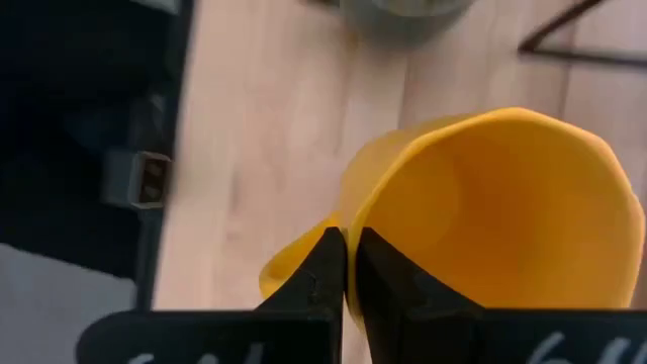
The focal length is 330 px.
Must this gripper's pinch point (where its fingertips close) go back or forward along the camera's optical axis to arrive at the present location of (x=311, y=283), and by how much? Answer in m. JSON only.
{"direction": "back", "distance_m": 0.040}

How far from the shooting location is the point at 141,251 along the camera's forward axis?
0.300 meters

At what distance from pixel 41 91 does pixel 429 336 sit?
1.303 ft

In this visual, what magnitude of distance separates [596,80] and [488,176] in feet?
0.731

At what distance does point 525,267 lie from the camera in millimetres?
137

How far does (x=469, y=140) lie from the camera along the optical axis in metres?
0.144

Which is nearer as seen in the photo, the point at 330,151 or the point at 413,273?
the point at 413,273

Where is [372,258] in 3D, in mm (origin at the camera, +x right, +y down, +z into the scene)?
(13, 19, 82)

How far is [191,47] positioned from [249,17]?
0.059 meters

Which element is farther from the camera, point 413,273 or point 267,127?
point 267,127

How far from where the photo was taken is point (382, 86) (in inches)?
11.39

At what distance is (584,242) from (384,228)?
0.266 ft

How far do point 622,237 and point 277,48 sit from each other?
0.270m

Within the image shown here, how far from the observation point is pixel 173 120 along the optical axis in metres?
0.298

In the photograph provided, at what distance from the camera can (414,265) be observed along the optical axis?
7.7 cm

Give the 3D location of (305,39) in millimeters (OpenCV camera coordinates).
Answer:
(-14, -127, 293)

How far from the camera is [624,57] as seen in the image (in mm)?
278

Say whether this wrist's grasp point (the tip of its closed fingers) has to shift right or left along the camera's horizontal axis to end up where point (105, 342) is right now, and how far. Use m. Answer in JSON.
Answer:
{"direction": "left", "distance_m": 0.034}

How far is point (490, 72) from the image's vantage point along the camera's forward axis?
0.932 feet

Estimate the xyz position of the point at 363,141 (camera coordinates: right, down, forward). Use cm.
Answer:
(3.7, -3.7, 29.0)

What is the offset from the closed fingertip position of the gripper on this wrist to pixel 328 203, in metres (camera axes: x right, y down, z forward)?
(-0.005, 0.000, 0.183)

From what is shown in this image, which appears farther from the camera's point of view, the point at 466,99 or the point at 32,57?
the point at 32,57

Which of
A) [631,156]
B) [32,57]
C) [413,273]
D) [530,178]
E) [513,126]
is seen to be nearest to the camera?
[413,273]

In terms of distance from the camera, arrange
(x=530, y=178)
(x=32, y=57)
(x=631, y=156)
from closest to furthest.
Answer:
(x=530, y=178) → (x=631, y=156) → (x=32, y=57)

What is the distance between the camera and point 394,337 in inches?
2.54

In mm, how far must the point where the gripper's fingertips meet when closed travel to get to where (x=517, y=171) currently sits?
77
